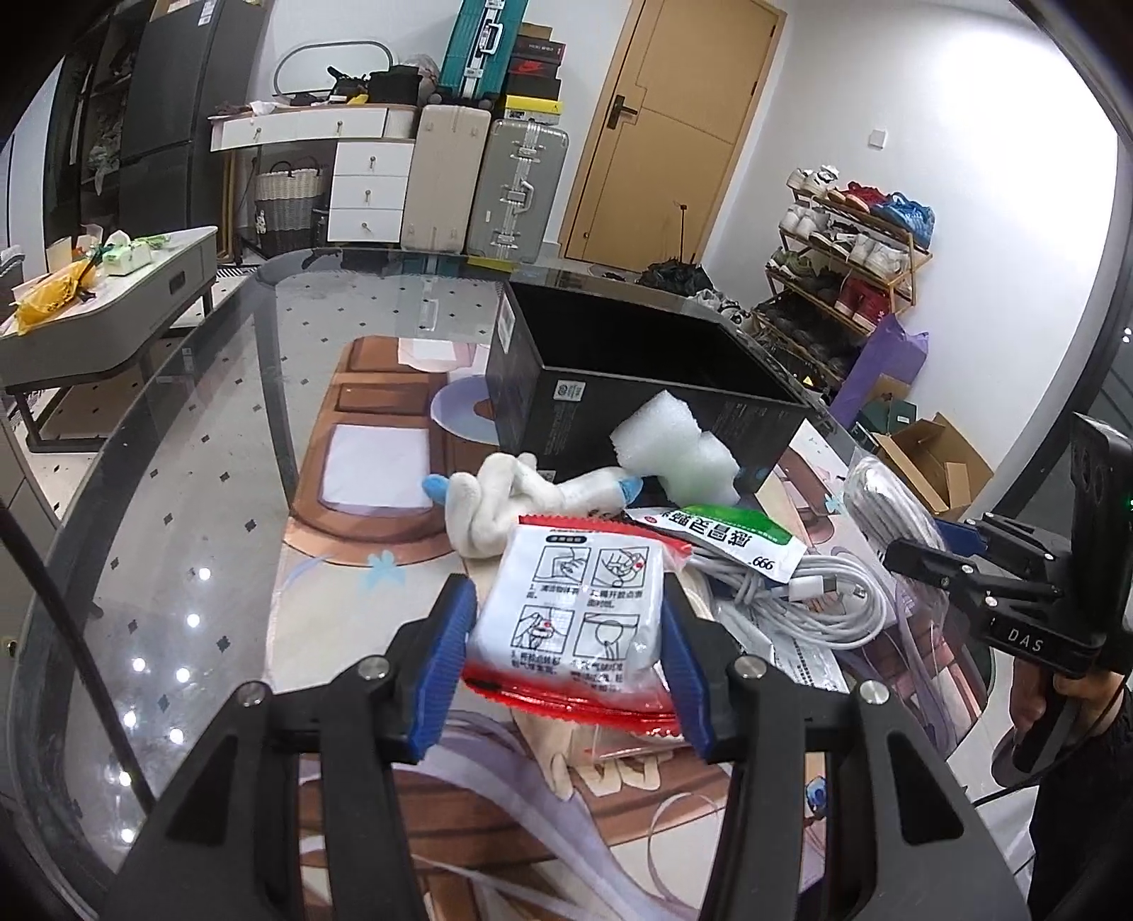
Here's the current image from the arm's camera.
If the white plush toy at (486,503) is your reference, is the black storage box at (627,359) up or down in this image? up
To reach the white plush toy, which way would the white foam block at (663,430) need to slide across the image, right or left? left
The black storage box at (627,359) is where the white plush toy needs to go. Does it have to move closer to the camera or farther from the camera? farther
